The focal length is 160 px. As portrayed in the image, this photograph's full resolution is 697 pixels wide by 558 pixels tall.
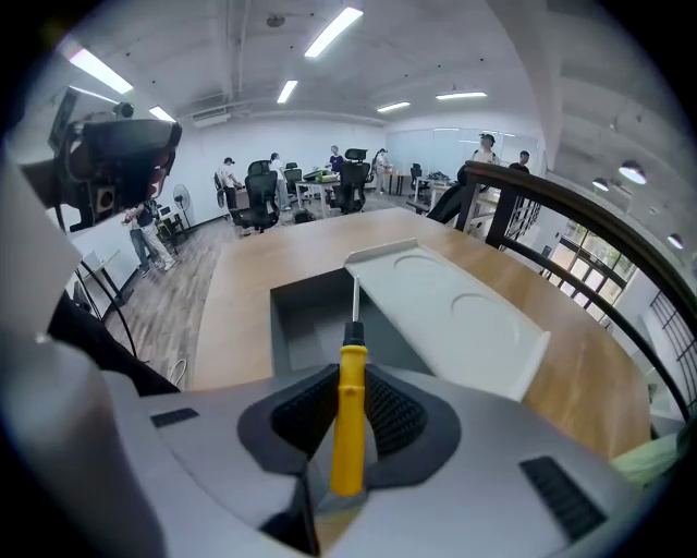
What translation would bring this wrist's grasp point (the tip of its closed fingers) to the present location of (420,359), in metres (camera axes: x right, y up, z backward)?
(0.068, -0.011, -0.022)

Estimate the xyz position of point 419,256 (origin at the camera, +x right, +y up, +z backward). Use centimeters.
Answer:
(10.9, 4.3, -24.1)

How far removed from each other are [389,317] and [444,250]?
361 millimetres

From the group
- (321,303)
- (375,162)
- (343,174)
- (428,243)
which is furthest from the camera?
(375,162)

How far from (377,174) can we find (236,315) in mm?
5647

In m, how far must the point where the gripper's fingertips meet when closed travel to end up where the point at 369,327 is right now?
0.126

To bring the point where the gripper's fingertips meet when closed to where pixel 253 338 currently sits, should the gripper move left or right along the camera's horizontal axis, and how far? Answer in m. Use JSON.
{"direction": "left", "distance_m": 0.138}

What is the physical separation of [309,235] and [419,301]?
16.82 inches

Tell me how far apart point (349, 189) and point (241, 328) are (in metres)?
2.398

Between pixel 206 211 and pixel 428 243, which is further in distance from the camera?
pixel 206 211

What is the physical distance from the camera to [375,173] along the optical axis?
458.9 centimetres

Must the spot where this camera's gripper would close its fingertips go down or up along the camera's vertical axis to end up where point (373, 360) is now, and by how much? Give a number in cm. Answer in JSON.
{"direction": "down", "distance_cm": 4.0}

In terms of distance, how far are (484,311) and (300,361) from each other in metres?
0.228

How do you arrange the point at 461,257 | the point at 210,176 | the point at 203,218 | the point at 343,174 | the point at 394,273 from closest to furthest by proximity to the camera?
the point at 394,273
the point at 461,257
the point at 343,174
the point at 210,176
the point at 203,218

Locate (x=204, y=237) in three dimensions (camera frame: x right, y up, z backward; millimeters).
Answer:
(-3204, 1046, -2862)

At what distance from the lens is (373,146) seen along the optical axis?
4561 mm

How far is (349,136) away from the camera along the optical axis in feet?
13.522

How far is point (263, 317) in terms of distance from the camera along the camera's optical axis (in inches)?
9.91

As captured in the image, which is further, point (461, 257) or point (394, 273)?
point (461, 257)

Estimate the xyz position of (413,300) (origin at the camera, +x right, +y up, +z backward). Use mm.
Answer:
(71, -18, -175)

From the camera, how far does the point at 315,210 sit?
358.1 cm

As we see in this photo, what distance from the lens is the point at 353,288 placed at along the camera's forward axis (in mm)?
265

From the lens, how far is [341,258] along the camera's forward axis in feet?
1.264

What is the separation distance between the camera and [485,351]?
11.9 centimetres

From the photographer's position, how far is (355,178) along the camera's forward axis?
6.695ft

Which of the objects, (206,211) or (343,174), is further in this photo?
(206,211)

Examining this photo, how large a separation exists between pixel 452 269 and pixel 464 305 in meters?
0.070
